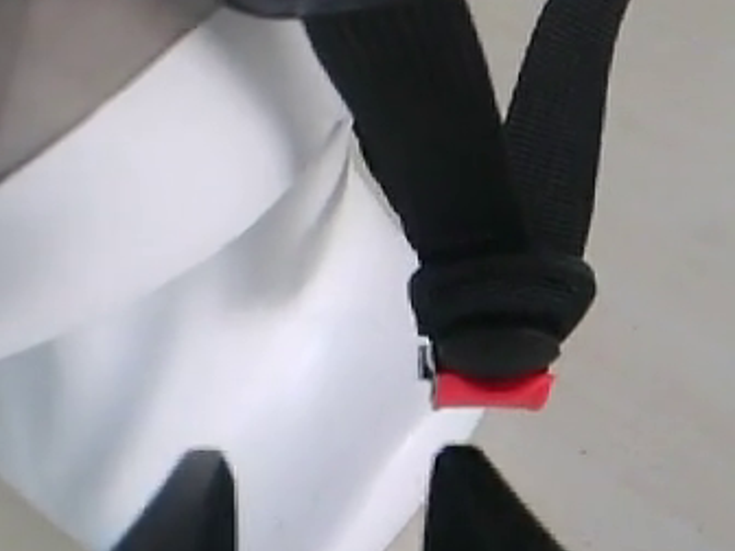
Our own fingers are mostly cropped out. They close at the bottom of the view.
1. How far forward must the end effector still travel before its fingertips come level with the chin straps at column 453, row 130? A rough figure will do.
57 millimeters
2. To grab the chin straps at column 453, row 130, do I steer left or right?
right
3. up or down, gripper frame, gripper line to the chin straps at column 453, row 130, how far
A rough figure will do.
30 millimeters up
